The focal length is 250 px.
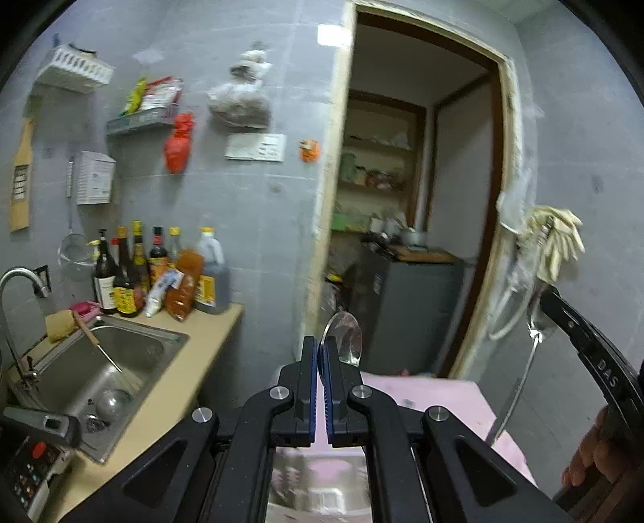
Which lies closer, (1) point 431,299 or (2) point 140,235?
(2) point 140,235

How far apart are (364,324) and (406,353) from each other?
0.978 feet

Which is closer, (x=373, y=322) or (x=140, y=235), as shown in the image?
(x=140, y=235)

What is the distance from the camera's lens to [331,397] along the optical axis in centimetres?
7.7

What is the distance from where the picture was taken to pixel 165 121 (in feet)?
1.705

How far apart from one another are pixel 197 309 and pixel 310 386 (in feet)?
2.327

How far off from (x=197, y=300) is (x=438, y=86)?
2209 mm

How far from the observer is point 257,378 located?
88.0 cm

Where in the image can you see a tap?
(21, 271)

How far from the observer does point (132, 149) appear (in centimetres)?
59.2

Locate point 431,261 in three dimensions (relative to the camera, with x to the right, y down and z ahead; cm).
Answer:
(57.0, -9.4, 115.8)

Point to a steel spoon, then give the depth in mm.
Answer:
[343,337], 153 mm

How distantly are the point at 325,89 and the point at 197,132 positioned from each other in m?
0.414

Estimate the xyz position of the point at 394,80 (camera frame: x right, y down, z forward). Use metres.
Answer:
(0.626, -1.647, 1.471)

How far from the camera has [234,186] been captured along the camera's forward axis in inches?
26.23

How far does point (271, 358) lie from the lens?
85.4cm

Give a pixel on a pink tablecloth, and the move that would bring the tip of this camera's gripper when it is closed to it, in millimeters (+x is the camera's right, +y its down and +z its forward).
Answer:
[439, 396], offset (268, 223, 327)

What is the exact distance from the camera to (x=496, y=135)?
0.695 meters

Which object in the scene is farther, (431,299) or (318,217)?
(431,299)

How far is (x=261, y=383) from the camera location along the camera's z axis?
88.9 centimetres

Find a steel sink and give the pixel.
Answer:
(93, 366)
